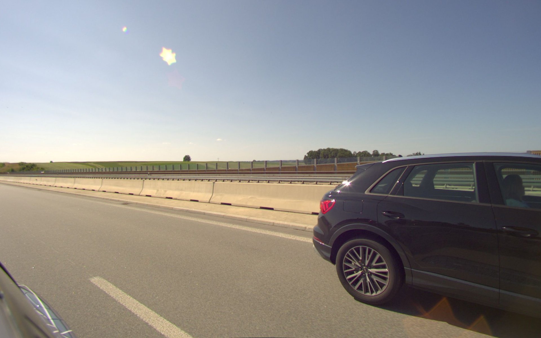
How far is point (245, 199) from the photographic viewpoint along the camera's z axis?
9.85 m

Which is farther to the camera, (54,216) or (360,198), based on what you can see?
(54,216)

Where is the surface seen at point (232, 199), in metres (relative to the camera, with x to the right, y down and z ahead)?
(-1.22, 1.10, 10.23)

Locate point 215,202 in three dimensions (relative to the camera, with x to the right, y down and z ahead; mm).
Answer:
(-1955, 1291, 10713)

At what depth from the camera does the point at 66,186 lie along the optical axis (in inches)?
954

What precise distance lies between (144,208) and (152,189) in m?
2.96

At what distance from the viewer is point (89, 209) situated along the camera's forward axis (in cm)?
1170

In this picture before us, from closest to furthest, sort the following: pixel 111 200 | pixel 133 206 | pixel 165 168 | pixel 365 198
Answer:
pixel 365 198
pixel 133 206
pixel 111 200
pixel 165 168

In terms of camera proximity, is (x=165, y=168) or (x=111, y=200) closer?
(x=111, y=200)

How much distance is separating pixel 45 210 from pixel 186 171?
27.0 m

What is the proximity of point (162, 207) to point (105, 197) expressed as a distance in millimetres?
6799

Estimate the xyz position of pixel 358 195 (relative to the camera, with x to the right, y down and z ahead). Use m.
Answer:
(1.25, 0.36, 3.81)

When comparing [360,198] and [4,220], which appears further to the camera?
[4,220]

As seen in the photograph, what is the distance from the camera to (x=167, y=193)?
13.3 meters

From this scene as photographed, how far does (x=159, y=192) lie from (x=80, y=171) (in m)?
67.7

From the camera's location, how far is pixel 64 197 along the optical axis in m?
18.2

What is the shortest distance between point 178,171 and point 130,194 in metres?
24.5

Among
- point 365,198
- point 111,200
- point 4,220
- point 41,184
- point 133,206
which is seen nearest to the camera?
point 365,198

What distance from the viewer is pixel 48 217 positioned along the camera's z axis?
9389mm

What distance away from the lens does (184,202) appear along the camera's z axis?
11460mm

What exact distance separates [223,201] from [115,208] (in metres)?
4.89

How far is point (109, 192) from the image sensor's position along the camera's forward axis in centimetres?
1758

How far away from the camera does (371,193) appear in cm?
388
